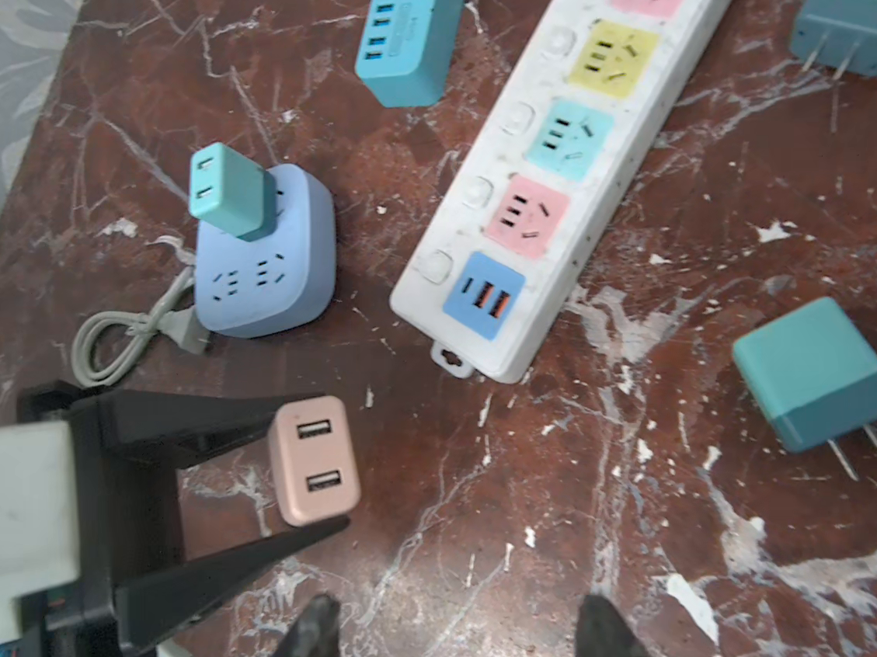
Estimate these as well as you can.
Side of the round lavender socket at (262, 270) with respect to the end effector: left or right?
left
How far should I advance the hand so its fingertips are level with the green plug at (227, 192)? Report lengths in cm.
roughly 24.1 cm
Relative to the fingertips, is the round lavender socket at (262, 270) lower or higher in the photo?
higher
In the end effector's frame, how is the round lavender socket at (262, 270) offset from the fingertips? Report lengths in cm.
11.6 cm to the left, 3.8 cm down, 25.2 cm forward
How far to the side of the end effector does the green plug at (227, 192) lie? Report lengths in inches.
4.9 in to the left
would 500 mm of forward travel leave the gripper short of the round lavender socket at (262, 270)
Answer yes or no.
no
